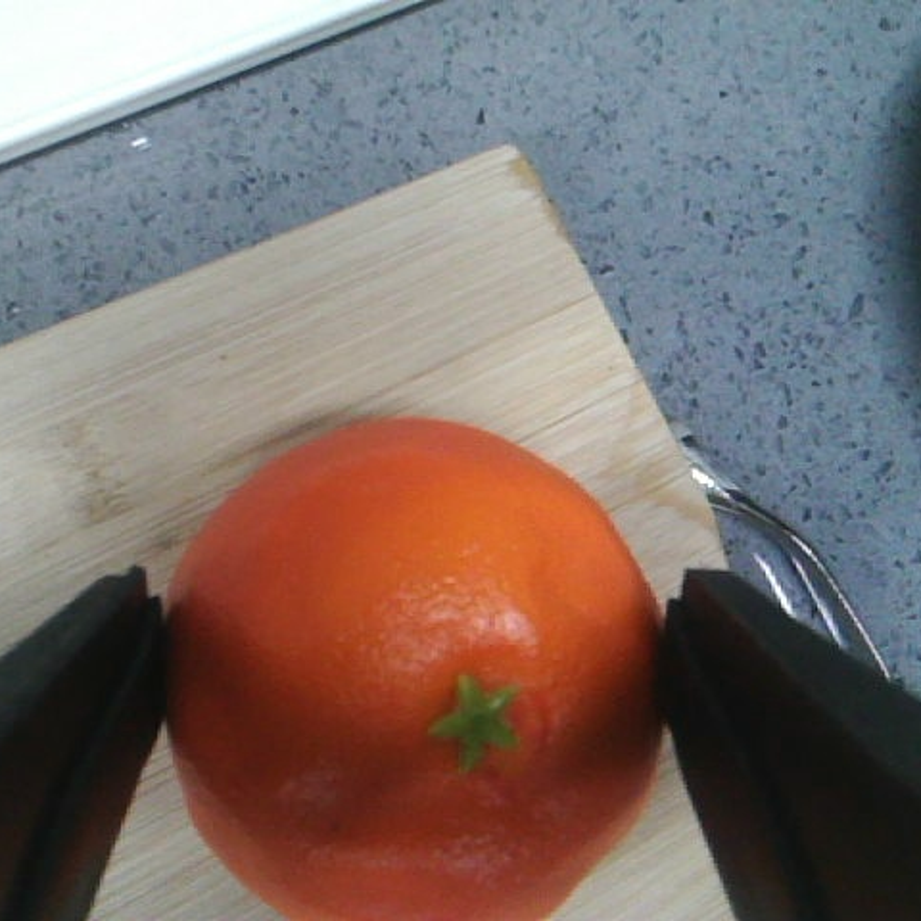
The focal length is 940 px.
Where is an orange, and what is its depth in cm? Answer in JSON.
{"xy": [415, 720], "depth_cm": 9.9}
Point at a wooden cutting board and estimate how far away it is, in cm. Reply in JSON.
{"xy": [56, 461], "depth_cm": 16.0}
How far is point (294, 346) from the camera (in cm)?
16.9
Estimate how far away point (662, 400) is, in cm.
19.4
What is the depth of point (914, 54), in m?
0.22
